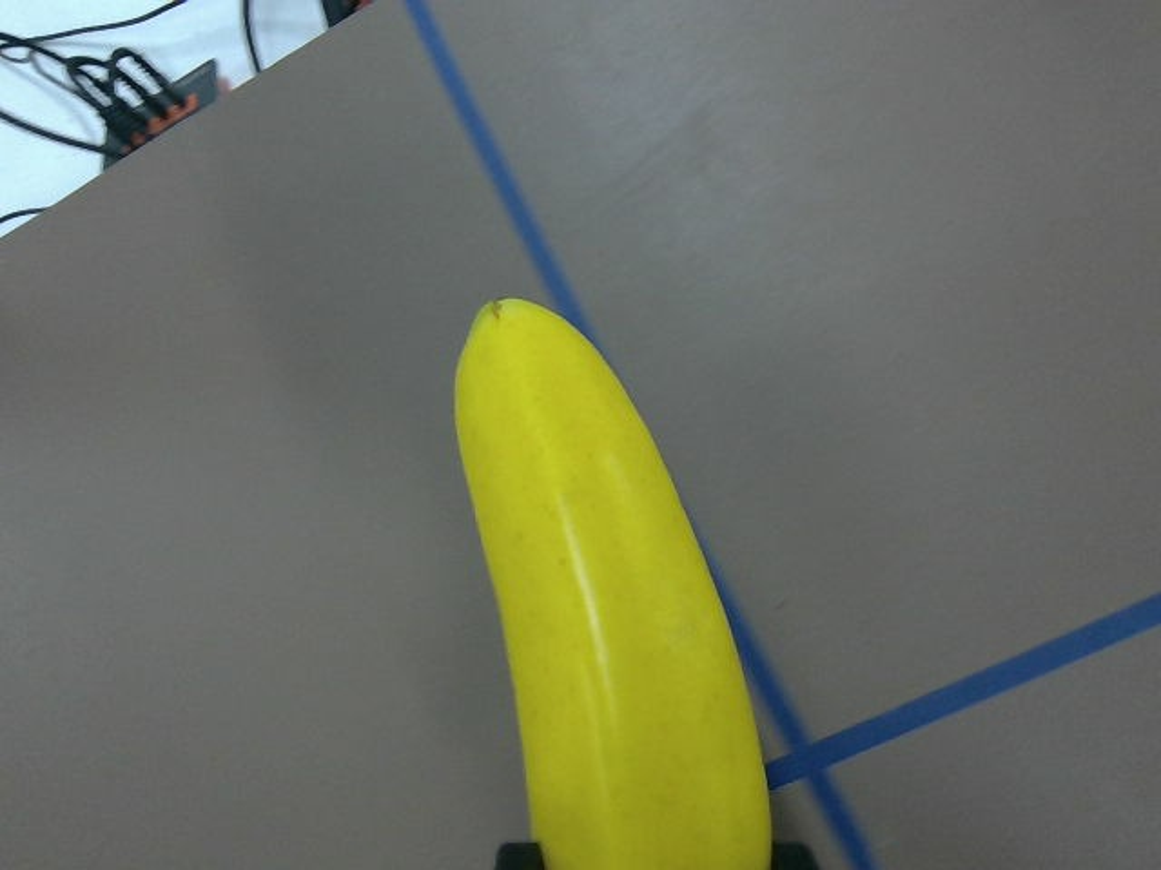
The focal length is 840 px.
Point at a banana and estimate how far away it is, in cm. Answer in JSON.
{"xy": [639, 734], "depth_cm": 14.9}
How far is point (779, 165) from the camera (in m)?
0.36
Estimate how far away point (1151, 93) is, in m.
0.33
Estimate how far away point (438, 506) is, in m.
0.38
